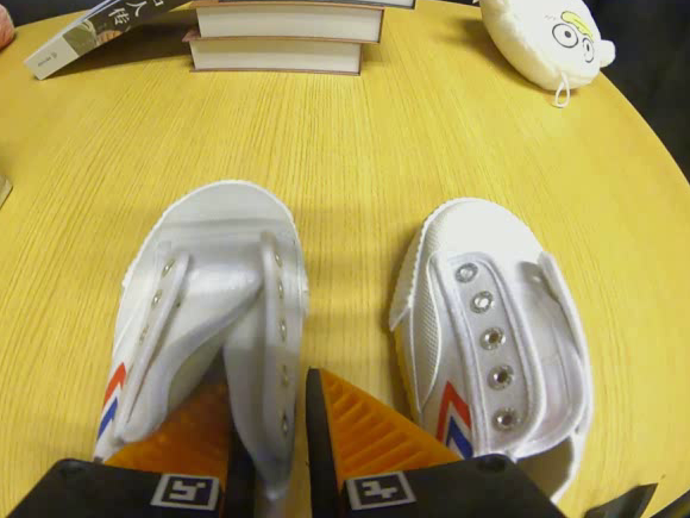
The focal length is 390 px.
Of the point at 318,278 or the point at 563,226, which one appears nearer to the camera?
the point at 318,278

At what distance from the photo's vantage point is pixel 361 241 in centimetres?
23.5

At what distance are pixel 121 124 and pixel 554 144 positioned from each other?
1.262ft

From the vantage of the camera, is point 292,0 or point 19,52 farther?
point 19,52

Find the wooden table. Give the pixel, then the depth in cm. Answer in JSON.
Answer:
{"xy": [349, 143], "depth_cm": 27.8}

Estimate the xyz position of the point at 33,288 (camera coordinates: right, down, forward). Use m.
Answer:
(-0.203, 0.030, 0.199)

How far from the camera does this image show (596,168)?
289 mm

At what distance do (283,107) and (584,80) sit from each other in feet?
1.080

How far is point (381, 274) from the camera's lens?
224mm

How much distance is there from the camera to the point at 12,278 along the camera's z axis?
200 millimetres

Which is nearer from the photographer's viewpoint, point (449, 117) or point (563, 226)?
point (563, 226)

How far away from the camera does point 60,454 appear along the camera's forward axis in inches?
5.89

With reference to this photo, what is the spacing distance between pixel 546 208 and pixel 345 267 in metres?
0.159

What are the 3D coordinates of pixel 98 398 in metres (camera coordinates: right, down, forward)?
(-0.131, 0.094, 0.172)

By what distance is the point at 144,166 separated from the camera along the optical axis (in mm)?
256

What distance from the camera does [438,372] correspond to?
0.516ft

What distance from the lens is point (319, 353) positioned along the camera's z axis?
198 mm

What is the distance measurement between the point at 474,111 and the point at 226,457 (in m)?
0.339
